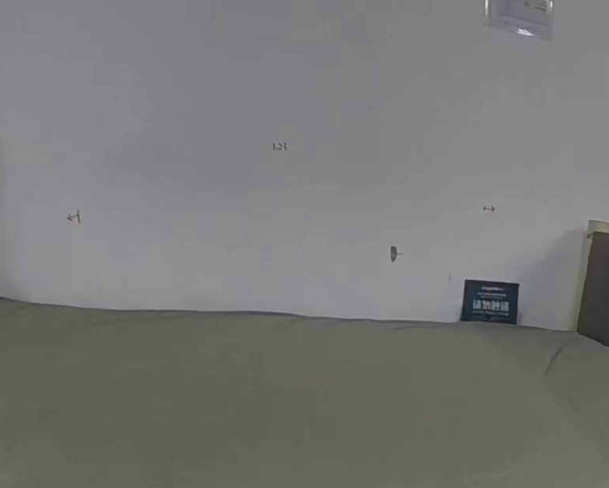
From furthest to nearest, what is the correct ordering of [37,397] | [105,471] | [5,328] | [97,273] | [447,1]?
[97,273] → [447,1] → [5,328] → [37,397] → [105,471]

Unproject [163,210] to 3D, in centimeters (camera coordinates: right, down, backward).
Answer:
(-41.0, -10.6, -127.9)

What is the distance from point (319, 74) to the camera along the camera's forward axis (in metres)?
1.218

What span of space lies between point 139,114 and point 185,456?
105.1cm

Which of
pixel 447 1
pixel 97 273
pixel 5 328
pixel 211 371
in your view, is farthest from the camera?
pixel 97 273

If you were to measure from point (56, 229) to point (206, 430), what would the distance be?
3.376 ft

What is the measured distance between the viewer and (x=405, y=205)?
1240mm

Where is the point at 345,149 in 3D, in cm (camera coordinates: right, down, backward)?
(10.9, -26.4, -123.5)

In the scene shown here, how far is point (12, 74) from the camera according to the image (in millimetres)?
1265

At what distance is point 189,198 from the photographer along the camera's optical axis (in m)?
1.271

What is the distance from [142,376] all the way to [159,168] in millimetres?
700

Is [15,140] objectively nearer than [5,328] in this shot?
No

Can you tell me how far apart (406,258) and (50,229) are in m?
1.108

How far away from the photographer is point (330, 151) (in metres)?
1.238

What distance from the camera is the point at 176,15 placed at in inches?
48.15

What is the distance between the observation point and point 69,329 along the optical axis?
3.344 feet

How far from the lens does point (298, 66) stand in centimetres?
122.0

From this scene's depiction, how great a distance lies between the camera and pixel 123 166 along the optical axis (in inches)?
50.20

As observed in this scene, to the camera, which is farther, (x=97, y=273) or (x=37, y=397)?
(x=97, y=273)

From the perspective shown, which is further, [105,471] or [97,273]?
[97,273]

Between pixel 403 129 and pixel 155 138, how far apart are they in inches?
27.66

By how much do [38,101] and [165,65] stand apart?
0.446 m

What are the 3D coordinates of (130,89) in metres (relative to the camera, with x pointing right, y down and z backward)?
(-0.519, -0.476, -1.252)
